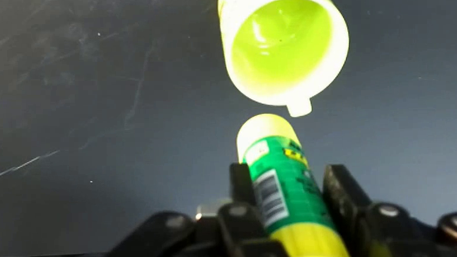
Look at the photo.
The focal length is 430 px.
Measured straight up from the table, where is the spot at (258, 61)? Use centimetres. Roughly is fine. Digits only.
4
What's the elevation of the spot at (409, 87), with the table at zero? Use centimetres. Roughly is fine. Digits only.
0
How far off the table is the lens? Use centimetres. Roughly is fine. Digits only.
37
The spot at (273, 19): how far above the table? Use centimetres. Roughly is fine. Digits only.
2
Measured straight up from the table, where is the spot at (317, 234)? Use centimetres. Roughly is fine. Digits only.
28
